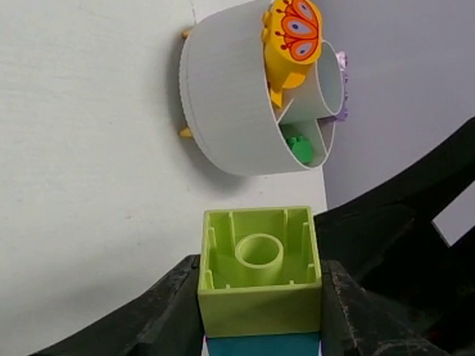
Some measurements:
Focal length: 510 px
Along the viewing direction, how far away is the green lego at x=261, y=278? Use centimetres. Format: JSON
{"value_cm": 13.5}
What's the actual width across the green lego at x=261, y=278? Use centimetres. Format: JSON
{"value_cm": 3.1}
